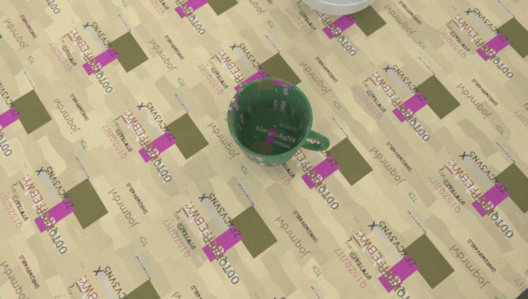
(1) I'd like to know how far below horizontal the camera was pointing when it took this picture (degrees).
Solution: roughly 75°
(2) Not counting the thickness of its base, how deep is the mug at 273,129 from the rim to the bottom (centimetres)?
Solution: roughly 7.5 centimeters
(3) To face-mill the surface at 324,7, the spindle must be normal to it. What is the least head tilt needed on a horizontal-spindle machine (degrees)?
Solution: roughly 6°
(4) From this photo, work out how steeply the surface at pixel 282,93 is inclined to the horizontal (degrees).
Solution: roughly 85°
